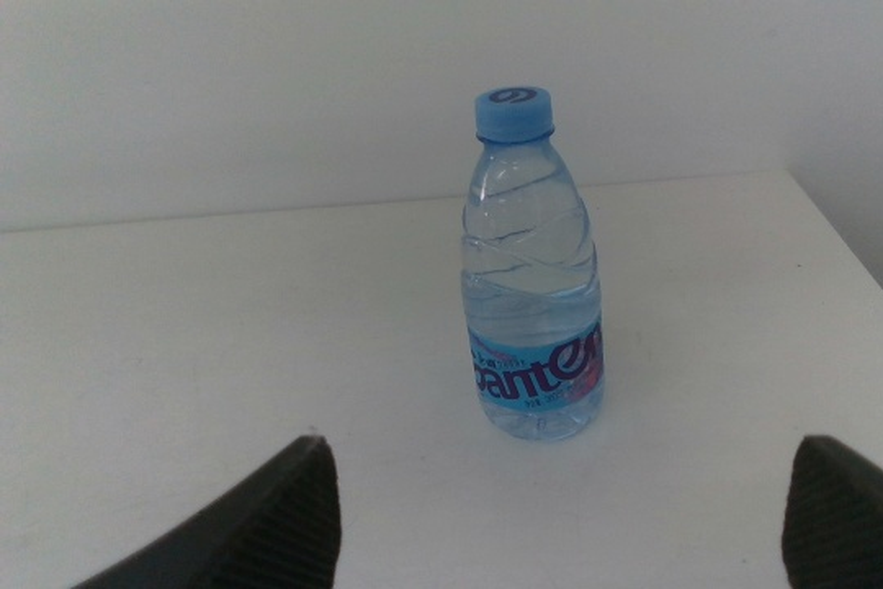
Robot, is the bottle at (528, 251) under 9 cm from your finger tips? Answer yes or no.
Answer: No
